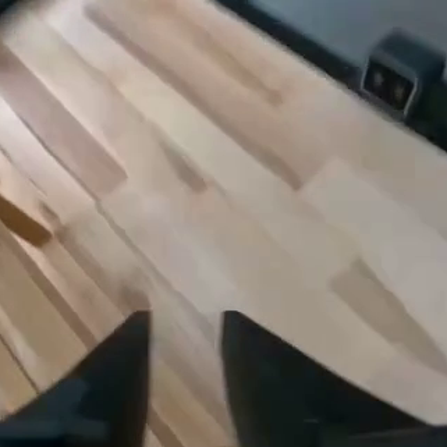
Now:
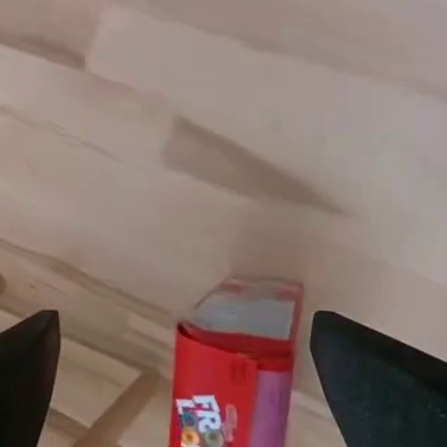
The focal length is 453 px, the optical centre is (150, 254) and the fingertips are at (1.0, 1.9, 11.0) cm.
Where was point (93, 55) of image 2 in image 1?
[311, 186]
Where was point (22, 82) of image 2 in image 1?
[243, 178]
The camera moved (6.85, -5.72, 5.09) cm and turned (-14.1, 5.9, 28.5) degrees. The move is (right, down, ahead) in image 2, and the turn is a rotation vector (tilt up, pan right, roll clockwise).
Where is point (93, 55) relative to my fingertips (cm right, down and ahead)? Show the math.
Match in image 1: (311, 186)
Lens distortion: small
Without the rotation = (311, 186) rotated by (14.1, -5.9, -28.5) degrees = (191, 9)
Disparity in x = 191 − 93 = 98 px
Pixels from centre = 191 − 150 = 41 px
Depth = (focal length × move right − pixels from centre × move ahead) / disparity = (453 × 6.85 − 41 × 5.09) / 98 = (3103.05 − 208.69) / 98 = 2894.36 / 98 = 29.5 cm
Right of the camera = (x − centre x) × depth / focal length = (93 − 150) × 29.5 / 453 = -3.7 cm
Down from the camera = (y − centre y) × depth / focal length = (55 − 254) × 29.5 / 453 = -13.0 cm
Offset = (right, down, depth) − fingertips = (-3.7, -13.0, 29.5) − (1.0, 1.9, 11.0) = (-4.7, -14.9, 18.5) cm
Between the fingers? no
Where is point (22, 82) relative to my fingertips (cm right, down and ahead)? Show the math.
Match in image 1: (243, 178)
Lens distortion: small
Without the rotation = (243, 178) rotated by (14.1, -5.9, -28.5) degrees = (123, 35)
Disparity in x = 123 − 22 = 101 px
Pixels from centre = 123 − 150 = -27 px
Depth = (focal length × move right − pixels from centre × move ahead) / disparity = (453 × 6.85 − (-27) × 5.09) / 101 = (3103.05 − (-137.43)) / 101 = 3240.48 / 101 = 32.1 cm
Right of the camera = (x − centre x) × depth / focal length = (22 − 150) × 32.1 / 453 = -9.1 cm
Down from the camera = (y − centre y) × depth / focal length = (82 − 254) × 32.1 / 453 = -12.2 cm
Offset = (right, down, depth) − fingertips = (-9.1, -12.2, 32.1) − (1.0, 1.9, 11.0) = (-10.1, -14.1, 21.1) cm
Between the fingers? no
